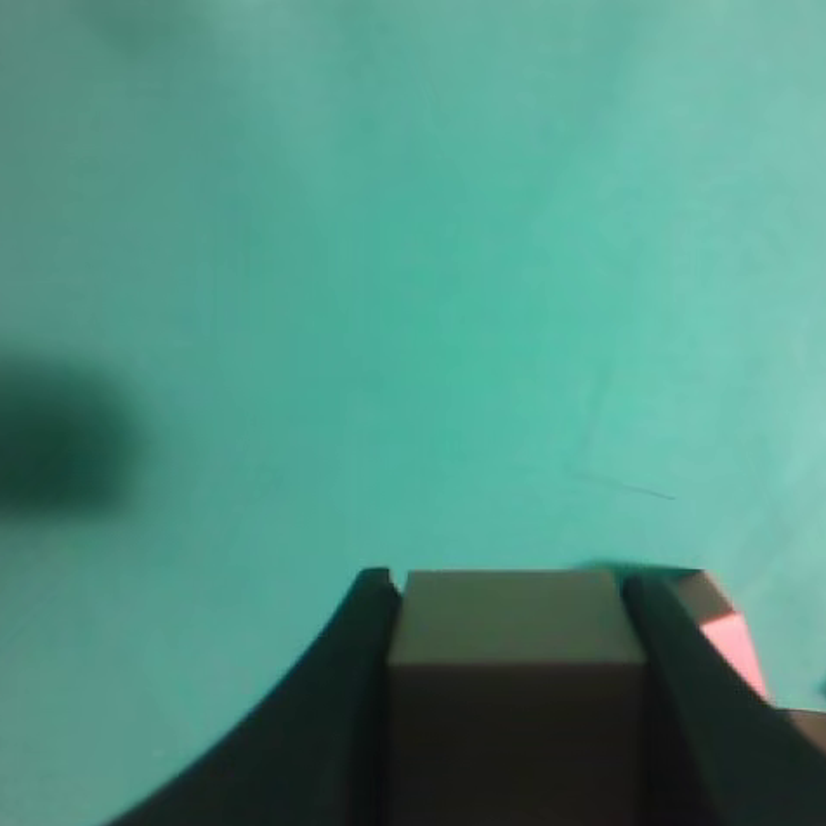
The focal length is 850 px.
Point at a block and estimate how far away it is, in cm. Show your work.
Location: (517, 668)
Edges: (389, 701), (642, 701)
Span in the image = 642 - 389 = 253 px
Real span ~ 2.7 cm
Depth = focal length * real span / span in the image = 850 * 2.7 / 253 = 9.1 cm
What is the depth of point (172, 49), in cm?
21.2
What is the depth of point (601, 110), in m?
0.214
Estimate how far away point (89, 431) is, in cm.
22.1
